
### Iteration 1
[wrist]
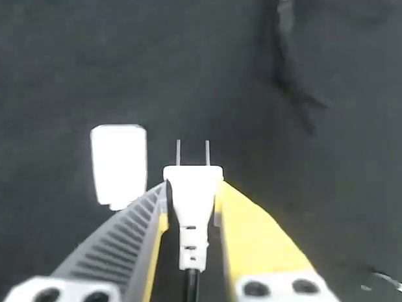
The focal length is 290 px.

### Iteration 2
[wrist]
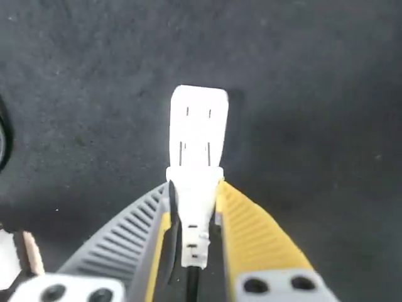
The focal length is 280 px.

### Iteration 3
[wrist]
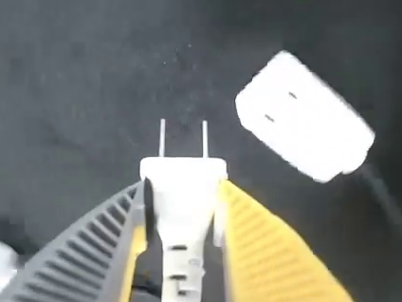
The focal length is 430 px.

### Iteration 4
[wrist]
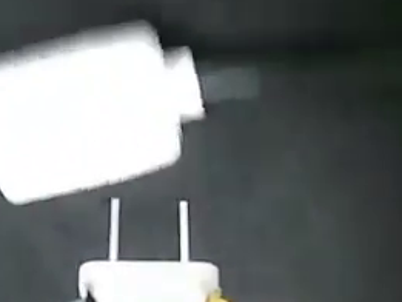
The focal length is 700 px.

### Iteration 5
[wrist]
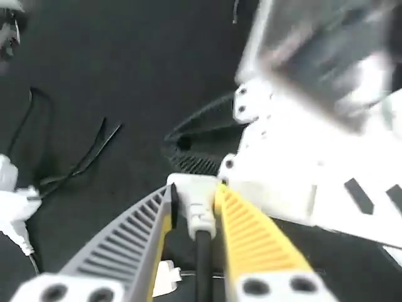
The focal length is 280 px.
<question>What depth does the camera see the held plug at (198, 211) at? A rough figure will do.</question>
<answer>Somewhere near 0.12 meters.</answer>
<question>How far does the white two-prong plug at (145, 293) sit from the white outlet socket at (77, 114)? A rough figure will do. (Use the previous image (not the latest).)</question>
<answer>I'd say 0.07 meters.</answer>
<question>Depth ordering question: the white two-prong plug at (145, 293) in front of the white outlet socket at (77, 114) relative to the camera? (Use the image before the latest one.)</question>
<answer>yes</answer>
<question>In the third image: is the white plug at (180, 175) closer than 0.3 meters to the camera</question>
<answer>yes</answer>
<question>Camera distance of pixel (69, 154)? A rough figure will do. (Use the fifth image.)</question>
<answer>Maybe 0.36 meters.</answer>
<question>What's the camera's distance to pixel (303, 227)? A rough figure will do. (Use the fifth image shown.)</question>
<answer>The depth is 0.26 meters.</answer>
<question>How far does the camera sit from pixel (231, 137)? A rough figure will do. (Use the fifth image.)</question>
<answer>Pixel (231, 137) sits about 0.18 meters away.</answer>
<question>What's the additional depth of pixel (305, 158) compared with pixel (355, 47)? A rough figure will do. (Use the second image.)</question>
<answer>My estimate is 0.03 meters.</answer>
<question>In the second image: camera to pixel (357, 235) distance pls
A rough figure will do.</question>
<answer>0.21 meters.</answer>
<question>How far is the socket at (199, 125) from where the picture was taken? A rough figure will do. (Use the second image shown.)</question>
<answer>Maybe 0.15 meters.</answer>
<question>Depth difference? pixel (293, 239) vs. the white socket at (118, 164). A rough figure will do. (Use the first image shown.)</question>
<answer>About 0.10 meters further away.</answer>
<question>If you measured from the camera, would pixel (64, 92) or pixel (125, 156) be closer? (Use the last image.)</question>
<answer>It's pixel (125, 156).</answer>
